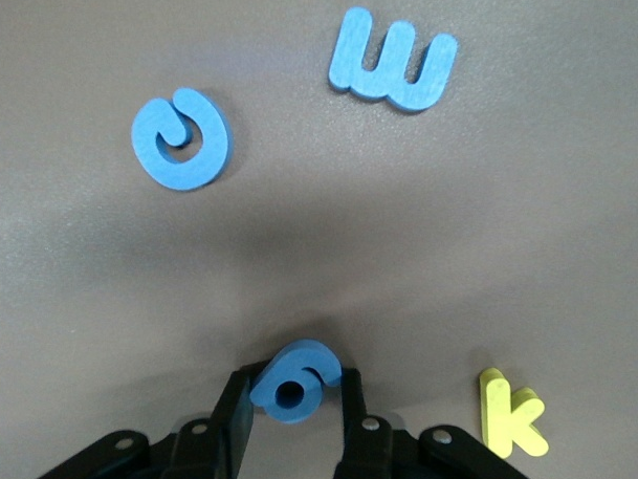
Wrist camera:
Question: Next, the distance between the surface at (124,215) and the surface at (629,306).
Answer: Roughly 18.1 cm

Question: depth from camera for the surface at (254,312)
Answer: Roughly 14.7 cm

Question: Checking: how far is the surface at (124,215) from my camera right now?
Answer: Roughly 14.1 cm

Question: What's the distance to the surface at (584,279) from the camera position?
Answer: Roughly 14.0 cm

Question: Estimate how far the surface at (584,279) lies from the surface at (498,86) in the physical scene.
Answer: Roughly 7.3 cm

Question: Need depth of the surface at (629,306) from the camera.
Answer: Roughly 14.1 cm

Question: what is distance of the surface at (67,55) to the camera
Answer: Roughly 13.2 cm

